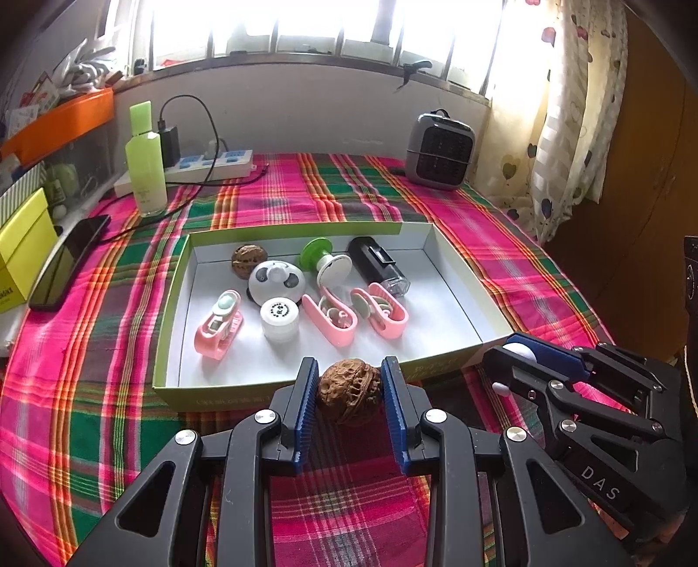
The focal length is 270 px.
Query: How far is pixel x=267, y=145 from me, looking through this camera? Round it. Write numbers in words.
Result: Fifty-one centimetres.
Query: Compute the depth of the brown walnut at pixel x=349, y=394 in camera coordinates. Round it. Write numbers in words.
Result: Ten centimetres.
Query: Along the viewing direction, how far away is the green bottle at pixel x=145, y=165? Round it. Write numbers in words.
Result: Twenty-three centimetres.
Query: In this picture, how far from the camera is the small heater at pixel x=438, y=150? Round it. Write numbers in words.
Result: Thirty-eight centimetres.
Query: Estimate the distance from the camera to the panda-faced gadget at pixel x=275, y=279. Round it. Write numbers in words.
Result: Nineteen centimetres.
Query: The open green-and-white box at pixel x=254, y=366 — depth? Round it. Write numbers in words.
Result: Seventeen centimetres.
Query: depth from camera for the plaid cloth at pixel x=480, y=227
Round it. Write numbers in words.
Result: Thirty-six centimetres.
